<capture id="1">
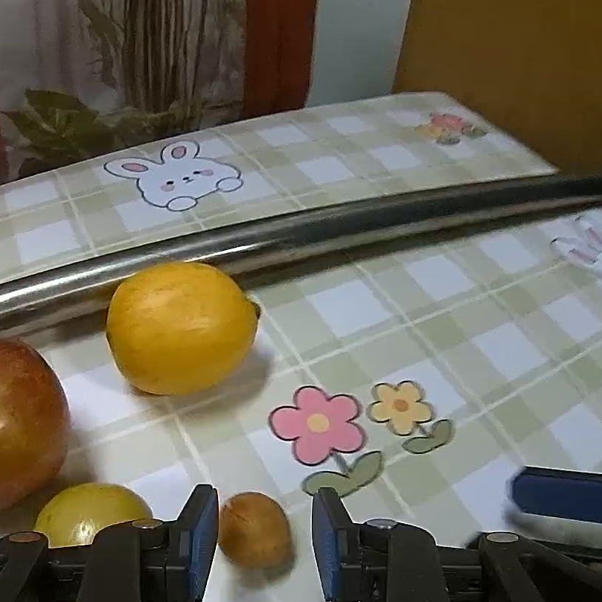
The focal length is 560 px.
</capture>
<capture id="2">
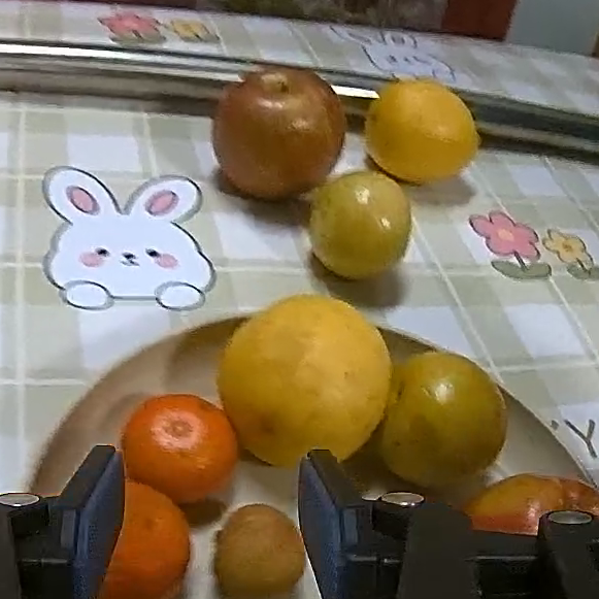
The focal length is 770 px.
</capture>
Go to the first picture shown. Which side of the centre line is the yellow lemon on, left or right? Left
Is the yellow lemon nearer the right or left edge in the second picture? Right
